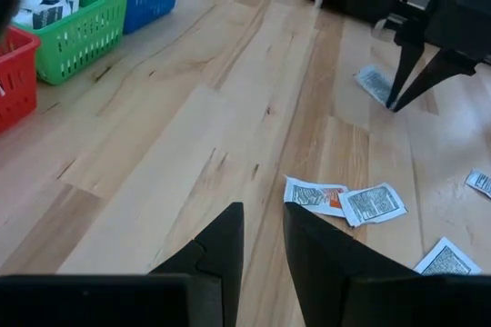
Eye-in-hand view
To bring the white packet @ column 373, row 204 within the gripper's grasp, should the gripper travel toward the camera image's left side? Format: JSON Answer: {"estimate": "no"}
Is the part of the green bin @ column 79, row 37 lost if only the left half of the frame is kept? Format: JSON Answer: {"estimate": "no"}
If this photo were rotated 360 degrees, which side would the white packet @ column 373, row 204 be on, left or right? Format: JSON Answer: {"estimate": "right"}
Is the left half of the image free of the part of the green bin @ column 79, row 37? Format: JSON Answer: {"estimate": "no"}
